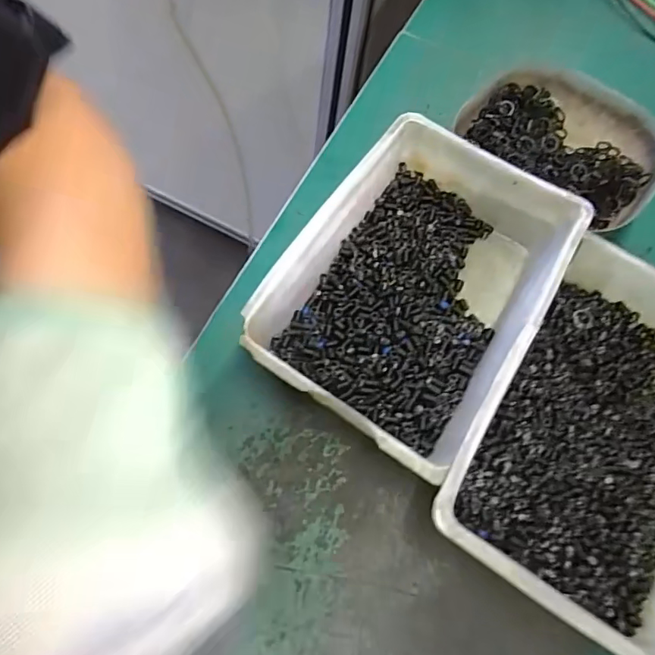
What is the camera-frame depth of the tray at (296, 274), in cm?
31.8
